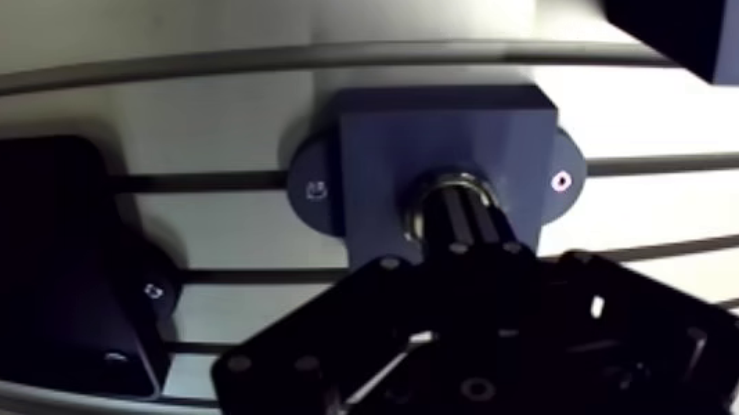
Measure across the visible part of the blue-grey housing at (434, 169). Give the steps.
Real size ≈ 11.7 cm
Edges: (286, 185), (581, 155)
Apparent size = sqrt((581 - 286)^2 + (185 - 155)^2) = 297 px
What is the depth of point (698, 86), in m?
0.194
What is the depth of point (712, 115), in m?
0.200
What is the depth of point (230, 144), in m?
0.204
